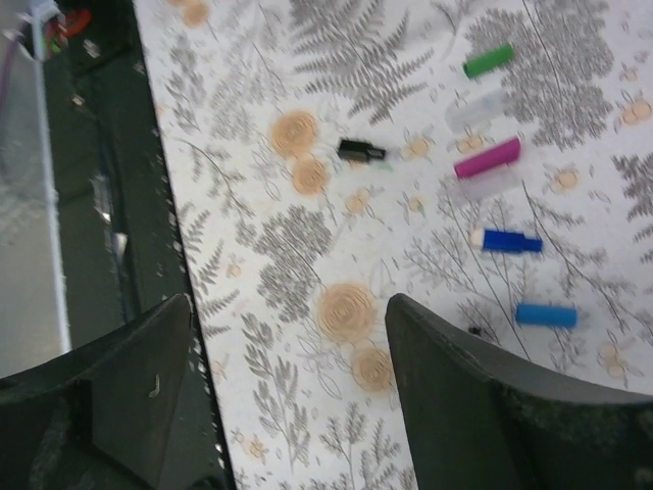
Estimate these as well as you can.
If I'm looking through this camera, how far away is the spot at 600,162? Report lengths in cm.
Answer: 28.5 centimetres.
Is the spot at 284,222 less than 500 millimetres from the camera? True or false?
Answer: true
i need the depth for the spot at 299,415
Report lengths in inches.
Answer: Looks like 11.6 inches.
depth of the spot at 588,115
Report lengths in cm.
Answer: About 29.4 centimetres.
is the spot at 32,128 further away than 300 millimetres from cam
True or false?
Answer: true
